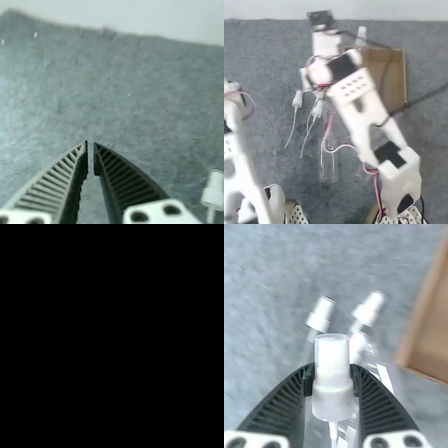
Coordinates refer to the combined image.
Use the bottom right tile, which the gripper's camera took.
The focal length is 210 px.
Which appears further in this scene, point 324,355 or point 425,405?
point 425,405

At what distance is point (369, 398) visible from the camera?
0.10m

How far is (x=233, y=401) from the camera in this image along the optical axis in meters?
0.31

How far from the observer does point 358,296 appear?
288 millimetres

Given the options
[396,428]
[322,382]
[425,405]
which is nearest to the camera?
[396,428]

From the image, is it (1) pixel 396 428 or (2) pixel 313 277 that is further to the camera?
(2) pixel 313 277

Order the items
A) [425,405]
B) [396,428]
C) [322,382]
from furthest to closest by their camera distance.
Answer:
[425,405]
[322,382]
[396,428]

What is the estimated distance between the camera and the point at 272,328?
12.07 inches

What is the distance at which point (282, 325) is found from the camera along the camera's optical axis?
0.30m

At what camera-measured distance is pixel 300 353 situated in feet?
0.97

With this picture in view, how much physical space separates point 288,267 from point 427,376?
0.24 meters

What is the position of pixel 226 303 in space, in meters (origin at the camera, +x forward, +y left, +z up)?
(0.324, 0.164, 0.048)

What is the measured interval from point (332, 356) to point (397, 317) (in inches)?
7.21

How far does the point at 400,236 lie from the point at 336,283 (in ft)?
0.35

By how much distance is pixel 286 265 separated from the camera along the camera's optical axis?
1.009 feet

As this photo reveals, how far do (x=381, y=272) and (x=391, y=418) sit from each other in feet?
0.76

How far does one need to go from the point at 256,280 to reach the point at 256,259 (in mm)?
31

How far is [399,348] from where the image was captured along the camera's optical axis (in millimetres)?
273

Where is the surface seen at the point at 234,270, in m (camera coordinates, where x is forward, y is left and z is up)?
(0.324, 0.152, 0.098)

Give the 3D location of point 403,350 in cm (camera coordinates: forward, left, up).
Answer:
(27.2, -8.9, -1.9)

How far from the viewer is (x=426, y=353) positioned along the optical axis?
10.47 inches

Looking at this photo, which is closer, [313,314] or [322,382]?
[322,382]

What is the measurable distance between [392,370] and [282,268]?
210 millimetres
